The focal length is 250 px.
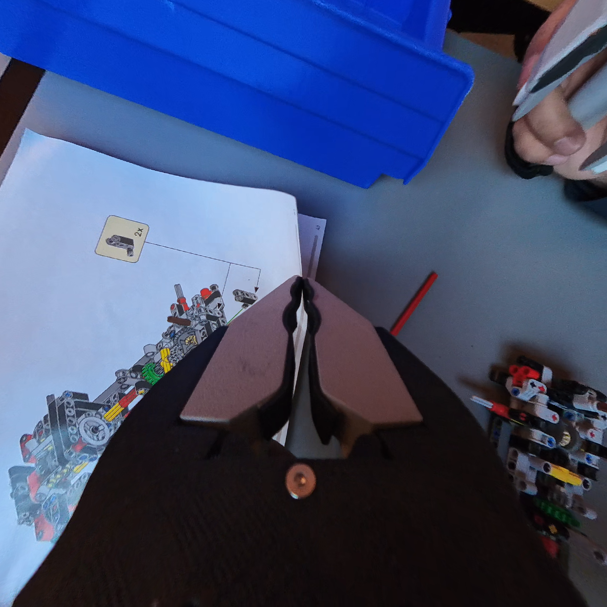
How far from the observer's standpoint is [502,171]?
0.24 metres

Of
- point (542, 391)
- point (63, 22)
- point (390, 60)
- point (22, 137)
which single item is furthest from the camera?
point (542, 391)

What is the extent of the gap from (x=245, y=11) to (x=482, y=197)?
224mm

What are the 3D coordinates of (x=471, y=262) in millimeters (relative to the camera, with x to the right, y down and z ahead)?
(142, -35, 215)

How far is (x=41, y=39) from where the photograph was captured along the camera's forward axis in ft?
0.48

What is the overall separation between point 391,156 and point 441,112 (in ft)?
0.13

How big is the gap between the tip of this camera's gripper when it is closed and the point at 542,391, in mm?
187

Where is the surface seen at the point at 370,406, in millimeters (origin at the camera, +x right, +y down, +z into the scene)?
(18, 27, 68)

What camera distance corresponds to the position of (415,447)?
0.194 ft

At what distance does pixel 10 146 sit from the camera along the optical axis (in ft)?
0.53

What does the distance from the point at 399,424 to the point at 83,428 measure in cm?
16.5

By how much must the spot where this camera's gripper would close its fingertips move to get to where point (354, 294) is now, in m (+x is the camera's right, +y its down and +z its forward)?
(0.038, 0.009, 0.037)

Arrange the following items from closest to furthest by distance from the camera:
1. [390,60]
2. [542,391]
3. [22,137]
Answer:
1. [390,60]
2. [22,137]
3. [542,391]

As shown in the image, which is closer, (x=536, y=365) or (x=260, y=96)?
(x=260, y=96)

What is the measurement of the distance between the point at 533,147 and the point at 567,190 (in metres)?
0.11

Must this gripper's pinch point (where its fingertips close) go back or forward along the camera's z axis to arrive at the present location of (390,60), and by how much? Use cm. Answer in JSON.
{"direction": "back", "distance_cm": 4.2}

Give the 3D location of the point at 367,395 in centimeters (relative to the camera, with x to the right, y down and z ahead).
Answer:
(1.8, 2.6, 7.1)

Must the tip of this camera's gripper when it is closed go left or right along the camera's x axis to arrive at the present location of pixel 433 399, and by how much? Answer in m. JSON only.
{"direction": "right", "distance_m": 0.036}

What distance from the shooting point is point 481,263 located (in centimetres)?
21.7

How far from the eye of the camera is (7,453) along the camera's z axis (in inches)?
5.08

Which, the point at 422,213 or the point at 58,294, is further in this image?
the point at 422,213

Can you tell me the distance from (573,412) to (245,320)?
24.8 cm

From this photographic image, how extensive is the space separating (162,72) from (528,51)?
8.57 inches

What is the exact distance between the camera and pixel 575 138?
17.0cm

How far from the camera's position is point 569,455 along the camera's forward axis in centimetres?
17.8

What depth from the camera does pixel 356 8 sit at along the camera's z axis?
0.24m

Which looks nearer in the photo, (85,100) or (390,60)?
(390,60)
